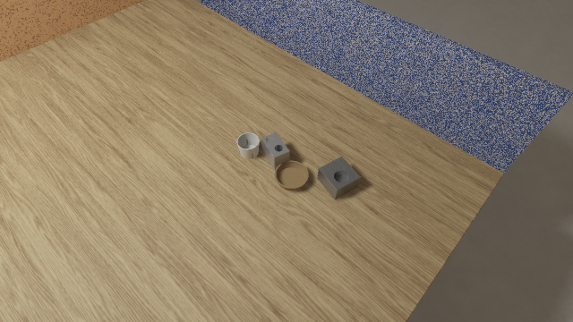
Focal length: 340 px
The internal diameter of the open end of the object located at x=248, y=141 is 2 inches.
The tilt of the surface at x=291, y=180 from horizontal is 0 degrees.
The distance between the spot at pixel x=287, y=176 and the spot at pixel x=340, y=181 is 5 inches.
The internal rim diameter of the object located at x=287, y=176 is 3 inches.
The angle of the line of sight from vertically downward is 37 degrees.
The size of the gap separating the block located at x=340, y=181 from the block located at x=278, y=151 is 3 inches.
